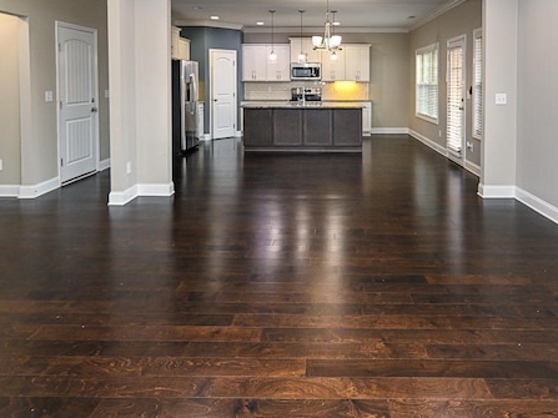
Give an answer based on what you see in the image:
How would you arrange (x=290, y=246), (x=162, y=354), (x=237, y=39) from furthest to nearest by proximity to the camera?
1. (x=237, y=39)
2. (x=290, y=246)
3. (x=162, y=354)

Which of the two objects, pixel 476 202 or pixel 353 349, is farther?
pixel 476 202

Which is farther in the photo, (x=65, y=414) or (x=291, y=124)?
(x=291, y=124)

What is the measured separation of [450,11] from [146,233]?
7.92 meters

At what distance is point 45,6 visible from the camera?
320 inches

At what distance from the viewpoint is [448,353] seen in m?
3.29

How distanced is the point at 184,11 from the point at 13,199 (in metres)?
6.84

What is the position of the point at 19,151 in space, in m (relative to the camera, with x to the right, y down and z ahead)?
(-2.81, -0.62, 7.97)

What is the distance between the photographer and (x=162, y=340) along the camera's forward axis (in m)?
3.54

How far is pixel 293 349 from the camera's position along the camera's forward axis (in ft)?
11.1

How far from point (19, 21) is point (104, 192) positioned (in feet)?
6.66

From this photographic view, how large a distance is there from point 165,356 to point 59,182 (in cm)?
590

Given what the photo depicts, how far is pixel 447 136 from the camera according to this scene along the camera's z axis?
12.2 m

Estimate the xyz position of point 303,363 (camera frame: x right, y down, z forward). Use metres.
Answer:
(0.11, 0.68, 3.19)

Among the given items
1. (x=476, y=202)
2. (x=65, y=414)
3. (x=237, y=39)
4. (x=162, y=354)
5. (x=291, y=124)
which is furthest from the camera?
(x=237, y=39)

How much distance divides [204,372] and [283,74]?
1442 centimetres

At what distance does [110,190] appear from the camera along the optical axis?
27.7 feet

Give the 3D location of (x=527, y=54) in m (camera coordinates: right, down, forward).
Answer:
(2.57, -1.60, 7.43)

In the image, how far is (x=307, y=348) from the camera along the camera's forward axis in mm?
3386

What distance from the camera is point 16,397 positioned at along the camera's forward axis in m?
2.86

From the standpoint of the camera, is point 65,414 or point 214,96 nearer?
point 65,414

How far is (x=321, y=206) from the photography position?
7.46 metres

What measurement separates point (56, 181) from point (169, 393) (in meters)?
6.26
